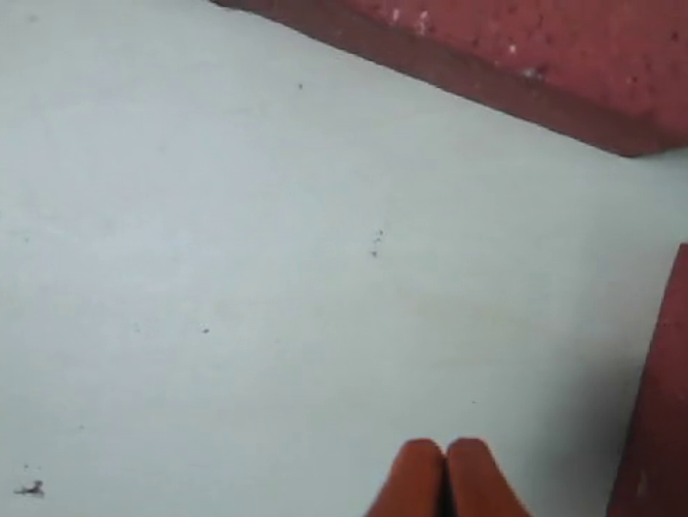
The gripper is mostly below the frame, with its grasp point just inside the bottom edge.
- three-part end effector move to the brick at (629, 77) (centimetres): right 3.2, up 6.6 and forward 2.9
